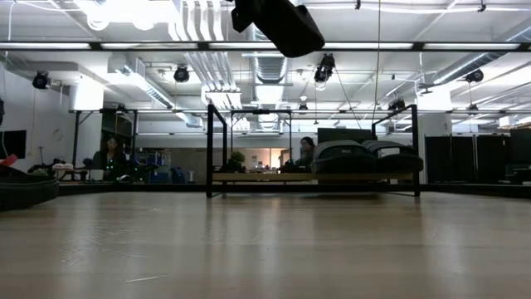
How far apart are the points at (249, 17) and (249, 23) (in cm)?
1.2
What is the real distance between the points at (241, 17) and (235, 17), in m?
0.01
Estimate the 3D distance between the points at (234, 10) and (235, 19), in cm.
1.9
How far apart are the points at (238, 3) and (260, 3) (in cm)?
4.1
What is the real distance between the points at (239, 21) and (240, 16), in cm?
0.8
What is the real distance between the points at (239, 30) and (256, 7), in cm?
5.0
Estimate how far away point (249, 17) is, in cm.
44.0
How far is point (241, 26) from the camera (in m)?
0.45
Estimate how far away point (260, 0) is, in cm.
43.7
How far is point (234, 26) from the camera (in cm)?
45.7
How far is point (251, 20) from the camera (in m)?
0.45
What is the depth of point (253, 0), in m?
0.43
